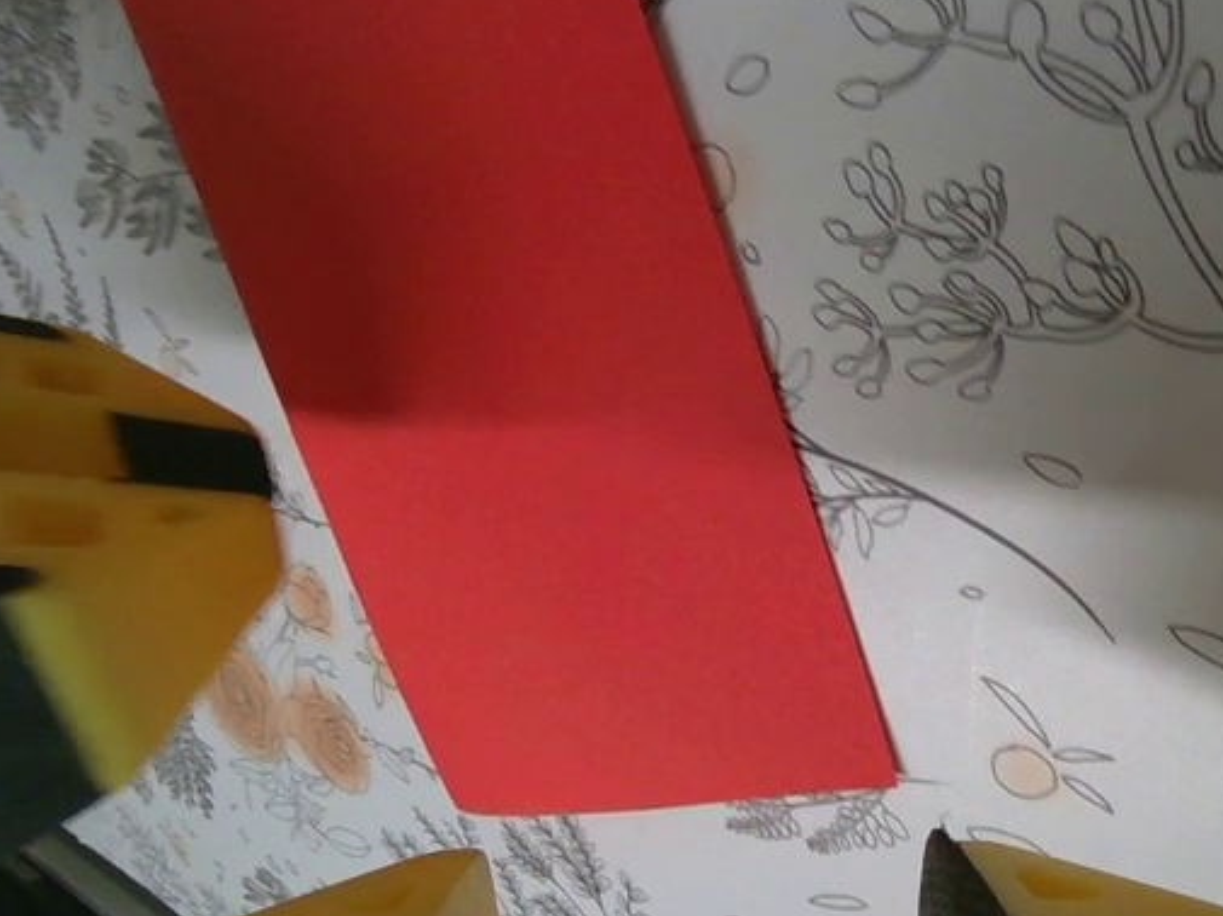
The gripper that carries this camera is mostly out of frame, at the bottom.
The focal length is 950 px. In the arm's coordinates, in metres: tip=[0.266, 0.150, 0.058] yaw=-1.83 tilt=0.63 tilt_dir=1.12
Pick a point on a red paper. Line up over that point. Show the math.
Red paper: pixel (437, 146)
Where the gripper would land: (918, 689)
Offset right in the image ≈ -0.083 m
Offset up in the image ≈ 0.074 m
Image right, in the arm's axes = (cos(yaw), sin(yaw)) = (cos(-1.83), sin(-1.83)) = (-0.256, -0.967)
Image up, in the arm's axes = (-sin(yaw), cos(yaw)) = (0.967, -0.256)
Move = offset right × image right + offset up × image up = -0.083 × (-0.256, -0.967) + 0.074 × (0.967, -0.256) = (0.093, 0.061) m
Goal = tip + move = (0.266, 0.150) + (0.093, 0.061) = (0.359, 0.211) m
Length of the move = √(0.093² + 0.061²) = 0.111 m
Already lined up (within 0.02 m)? 0.111 ≥ 0.02, so no
